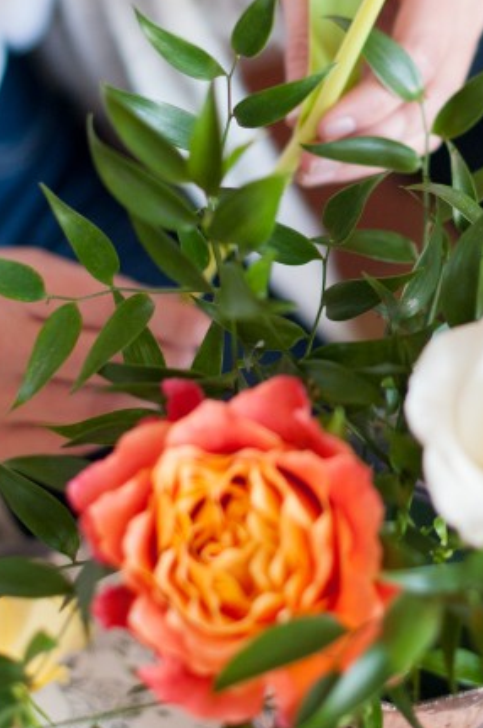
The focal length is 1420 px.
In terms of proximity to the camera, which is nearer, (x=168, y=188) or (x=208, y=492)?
(x=208, y=492)

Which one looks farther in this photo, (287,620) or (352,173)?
(352,173)

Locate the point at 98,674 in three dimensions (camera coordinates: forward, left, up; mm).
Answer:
(586, 56, -122)

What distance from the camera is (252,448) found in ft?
1.08

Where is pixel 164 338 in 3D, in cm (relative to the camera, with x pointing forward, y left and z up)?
(57, 3, 1)

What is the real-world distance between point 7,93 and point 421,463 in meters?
0.52

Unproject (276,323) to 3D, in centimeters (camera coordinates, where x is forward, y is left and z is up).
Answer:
(38, -1, 1)

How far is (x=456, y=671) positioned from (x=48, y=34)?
581mm

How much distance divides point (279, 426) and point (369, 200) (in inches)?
4.4

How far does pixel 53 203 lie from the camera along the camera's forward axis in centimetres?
38

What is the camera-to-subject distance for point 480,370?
0.31 m

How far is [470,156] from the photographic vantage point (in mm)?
915

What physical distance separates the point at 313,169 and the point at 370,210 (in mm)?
24

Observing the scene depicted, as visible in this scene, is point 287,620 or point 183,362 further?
point 183,362

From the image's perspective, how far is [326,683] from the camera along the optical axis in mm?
312

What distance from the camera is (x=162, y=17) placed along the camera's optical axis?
763 millimetres

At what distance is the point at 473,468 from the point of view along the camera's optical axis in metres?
0.31

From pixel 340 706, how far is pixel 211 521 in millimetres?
48

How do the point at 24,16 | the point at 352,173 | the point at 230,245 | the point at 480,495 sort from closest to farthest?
the point at 480,495 < the point at 230,245 < the point at 352,173 < the point at 24,16

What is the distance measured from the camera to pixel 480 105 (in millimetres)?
409

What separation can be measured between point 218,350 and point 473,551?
9cm

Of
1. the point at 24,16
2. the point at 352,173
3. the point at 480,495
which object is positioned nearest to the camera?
the point at 480,495

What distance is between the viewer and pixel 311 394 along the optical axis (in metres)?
0.38
